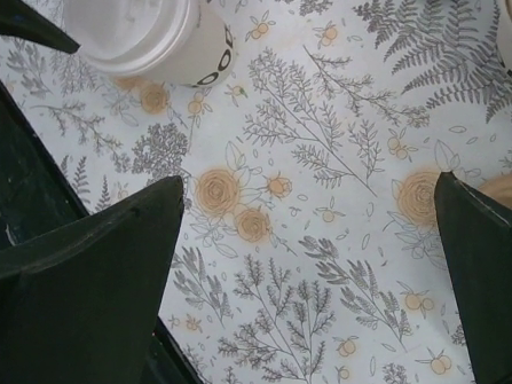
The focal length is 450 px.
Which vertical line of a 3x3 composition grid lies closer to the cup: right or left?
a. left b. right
a.

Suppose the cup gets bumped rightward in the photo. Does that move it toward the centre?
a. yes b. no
a.

